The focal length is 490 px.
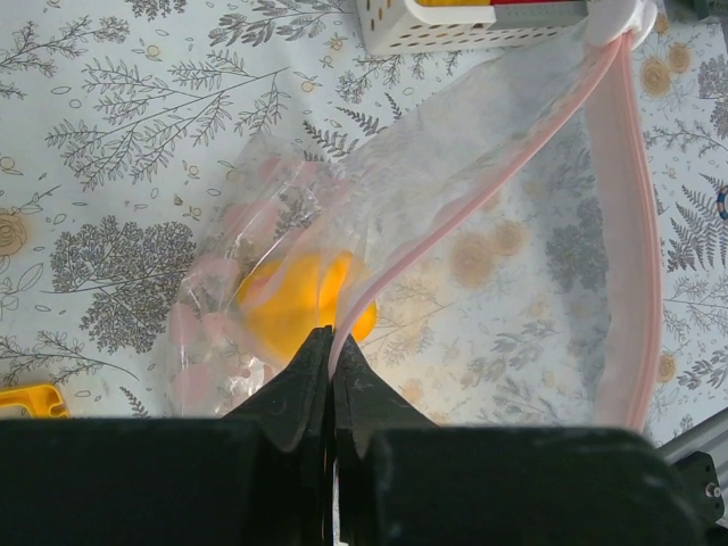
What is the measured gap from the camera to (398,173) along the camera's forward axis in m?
0.385

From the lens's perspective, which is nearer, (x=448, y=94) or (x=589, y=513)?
(x=589, y=513)

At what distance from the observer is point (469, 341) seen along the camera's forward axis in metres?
0.408

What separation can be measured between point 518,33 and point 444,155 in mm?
105

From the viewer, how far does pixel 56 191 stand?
0.296m

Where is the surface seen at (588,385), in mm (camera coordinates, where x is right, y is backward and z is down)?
(204, -454, 102)

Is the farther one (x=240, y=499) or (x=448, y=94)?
(x=448, y=94)

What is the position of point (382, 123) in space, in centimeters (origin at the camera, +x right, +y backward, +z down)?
(1.4, -38.2, -11.6)

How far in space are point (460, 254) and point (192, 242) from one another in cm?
21.0

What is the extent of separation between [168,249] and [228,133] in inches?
3.57

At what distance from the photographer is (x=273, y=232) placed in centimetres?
34.6

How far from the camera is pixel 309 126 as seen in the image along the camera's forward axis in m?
0.360

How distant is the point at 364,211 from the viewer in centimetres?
37.2

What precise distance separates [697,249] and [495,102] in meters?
0.274

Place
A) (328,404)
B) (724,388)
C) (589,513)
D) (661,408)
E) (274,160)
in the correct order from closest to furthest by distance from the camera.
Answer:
(589,513), (328,404), (274,160), (661,408), (724,388)

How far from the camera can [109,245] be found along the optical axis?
0.307 metres

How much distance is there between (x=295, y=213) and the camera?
13.91 inches

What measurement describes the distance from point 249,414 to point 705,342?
0.568m

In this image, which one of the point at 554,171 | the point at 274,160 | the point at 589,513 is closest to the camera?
the point at 589,513

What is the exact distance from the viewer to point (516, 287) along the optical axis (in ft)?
1.399

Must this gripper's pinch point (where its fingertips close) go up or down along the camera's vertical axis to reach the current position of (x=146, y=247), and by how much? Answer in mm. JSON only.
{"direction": "up", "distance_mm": 37}

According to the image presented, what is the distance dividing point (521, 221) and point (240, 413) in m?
0.387

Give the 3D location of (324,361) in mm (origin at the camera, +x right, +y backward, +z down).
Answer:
(-9, -113, 20)

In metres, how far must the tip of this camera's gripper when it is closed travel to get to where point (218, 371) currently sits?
0.209

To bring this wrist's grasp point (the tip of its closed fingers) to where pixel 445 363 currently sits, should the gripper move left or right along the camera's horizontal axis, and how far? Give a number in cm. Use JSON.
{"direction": "right", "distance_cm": 7.5}

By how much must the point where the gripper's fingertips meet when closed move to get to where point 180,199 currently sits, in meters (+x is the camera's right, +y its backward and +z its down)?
(-0.114, -0.176, -0.070)

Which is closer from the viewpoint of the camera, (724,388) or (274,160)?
(274,160)
